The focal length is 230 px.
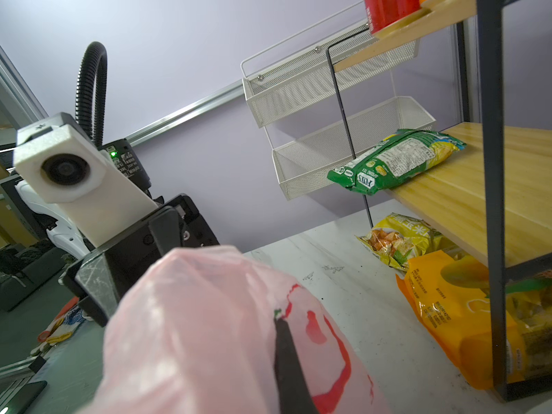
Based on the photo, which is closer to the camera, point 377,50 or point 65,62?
point 377,50

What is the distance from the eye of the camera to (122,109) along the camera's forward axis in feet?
1.96

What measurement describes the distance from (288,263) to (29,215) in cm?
49.0

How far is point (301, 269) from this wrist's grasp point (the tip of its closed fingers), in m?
0.46

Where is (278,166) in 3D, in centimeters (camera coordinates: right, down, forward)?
(0.6, -9.6, 57.4)

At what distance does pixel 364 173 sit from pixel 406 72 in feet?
1.26

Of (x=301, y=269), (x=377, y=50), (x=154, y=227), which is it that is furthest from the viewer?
(x=301, y=269)

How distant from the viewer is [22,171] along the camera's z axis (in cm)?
11.8

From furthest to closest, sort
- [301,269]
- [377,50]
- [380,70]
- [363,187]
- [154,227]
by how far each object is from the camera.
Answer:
[301,269] > [380,70] > [363,187] > [377,50] > [154,227]

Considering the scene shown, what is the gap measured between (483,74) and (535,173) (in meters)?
0.20

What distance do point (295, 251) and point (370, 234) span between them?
20.6cm

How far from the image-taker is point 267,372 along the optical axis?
2.68 inches

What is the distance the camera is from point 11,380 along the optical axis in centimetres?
60.8

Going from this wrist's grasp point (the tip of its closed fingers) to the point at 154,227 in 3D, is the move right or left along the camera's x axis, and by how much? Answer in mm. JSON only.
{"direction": "left", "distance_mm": 81}

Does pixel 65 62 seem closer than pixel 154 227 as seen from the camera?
No

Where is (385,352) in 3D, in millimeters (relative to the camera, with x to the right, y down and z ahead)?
(151, 188, 330)

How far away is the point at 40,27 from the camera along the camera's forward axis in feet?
1.74

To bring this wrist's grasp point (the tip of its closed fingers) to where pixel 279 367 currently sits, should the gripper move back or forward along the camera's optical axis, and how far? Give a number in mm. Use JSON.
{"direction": "back", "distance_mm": 26}

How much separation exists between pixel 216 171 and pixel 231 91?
0.20 metres

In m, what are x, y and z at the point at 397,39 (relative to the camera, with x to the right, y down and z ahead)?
(0.101, -0.131, 0.193)

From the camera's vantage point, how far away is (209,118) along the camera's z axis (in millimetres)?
596

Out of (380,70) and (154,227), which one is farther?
(380,70)

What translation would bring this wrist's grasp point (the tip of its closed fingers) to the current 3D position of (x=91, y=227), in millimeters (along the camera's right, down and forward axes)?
(-130, -34, 68)

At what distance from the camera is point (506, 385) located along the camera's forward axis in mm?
231

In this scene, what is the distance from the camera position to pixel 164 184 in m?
0.67

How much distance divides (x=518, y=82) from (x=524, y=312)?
1.440 feet

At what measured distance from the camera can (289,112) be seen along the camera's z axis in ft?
1.55
